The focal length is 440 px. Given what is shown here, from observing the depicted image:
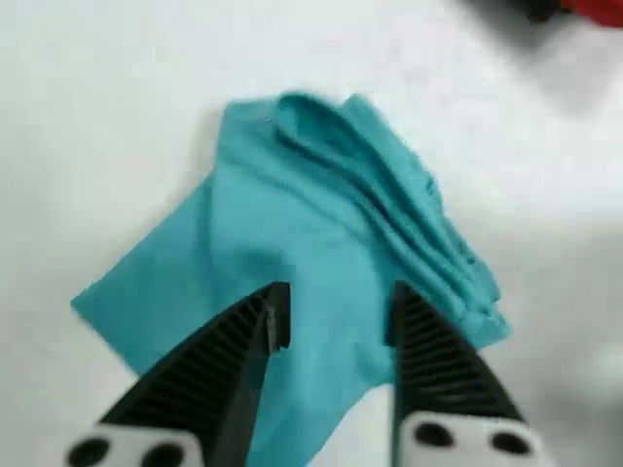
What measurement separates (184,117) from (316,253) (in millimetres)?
94

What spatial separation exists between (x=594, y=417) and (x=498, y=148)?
15.5 cm

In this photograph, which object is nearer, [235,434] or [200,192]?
[235,434]

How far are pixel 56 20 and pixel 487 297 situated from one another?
0.823 feet

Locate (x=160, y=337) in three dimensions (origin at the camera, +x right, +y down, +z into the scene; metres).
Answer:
(-0.077, 0.052, 0.224)

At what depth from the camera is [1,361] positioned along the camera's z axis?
0.245 metres

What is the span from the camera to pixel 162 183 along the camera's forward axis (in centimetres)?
22.5

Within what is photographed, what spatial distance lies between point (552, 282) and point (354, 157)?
0.119 m

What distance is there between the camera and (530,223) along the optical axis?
8.63 inches

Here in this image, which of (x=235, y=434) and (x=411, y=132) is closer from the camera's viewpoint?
(x=235, y=434)

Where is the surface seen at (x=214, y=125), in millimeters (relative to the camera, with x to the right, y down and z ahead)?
(-48, -54, 219)

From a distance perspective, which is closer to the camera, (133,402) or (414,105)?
(133,402)

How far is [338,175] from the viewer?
21.7 cm

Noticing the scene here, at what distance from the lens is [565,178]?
21.5cm

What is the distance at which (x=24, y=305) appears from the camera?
0.781 feet

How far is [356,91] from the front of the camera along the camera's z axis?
21.3cm

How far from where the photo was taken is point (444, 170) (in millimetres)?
217

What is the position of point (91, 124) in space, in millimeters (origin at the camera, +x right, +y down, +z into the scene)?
(-111, -55, 222)

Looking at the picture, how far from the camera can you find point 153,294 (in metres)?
0.223

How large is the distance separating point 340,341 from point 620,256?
5.77 inches

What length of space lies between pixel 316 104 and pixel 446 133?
0.065 meters
